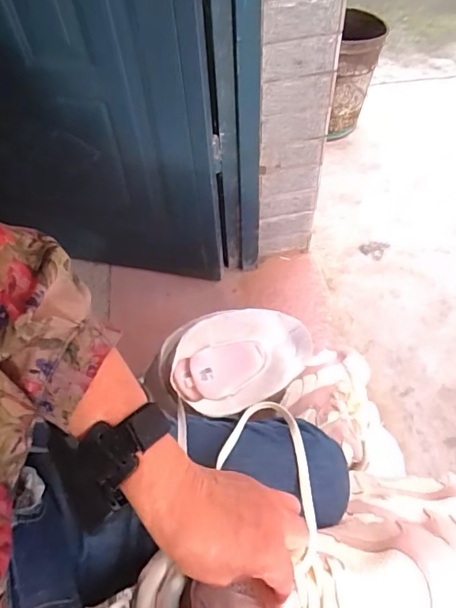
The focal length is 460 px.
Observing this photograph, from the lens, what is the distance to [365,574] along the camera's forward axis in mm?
363

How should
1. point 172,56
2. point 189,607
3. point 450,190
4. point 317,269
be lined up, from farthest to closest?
point 450,190 → point 317,269 → point 172,56 → point 189,607

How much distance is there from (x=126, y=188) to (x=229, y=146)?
0.218 m

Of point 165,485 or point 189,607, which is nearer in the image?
point 165,485

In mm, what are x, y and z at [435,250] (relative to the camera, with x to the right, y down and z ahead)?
(548, -146, 1243)

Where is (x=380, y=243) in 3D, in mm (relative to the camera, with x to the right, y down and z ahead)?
(398, -163, 1224)

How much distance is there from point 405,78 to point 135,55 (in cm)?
153.7

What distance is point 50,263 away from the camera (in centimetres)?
29.2

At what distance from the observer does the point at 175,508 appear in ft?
0.945

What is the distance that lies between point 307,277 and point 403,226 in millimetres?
371

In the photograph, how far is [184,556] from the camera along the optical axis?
29.3 centimetres

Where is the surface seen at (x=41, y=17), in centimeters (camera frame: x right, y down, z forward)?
(-27.5, -42.4, 64.3)

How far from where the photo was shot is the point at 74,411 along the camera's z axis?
0.946 feet

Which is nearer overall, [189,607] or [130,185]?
[189,607]

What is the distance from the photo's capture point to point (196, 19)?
59.3 cm

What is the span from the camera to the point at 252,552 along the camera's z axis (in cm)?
29.2

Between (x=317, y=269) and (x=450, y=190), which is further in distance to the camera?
(x=450, y=190)

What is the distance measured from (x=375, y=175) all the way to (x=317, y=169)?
0.551 m

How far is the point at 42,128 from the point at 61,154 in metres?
0.058

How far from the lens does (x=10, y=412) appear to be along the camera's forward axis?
275 millimetres

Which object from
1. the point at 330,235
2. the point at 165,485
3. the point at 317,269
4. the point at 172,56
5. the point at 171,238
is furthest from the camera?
the point at 330,235

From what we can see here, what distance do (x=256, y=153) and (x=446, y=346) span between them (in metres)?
0.605

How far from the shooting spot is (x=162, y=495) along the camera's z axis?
0.286 metres
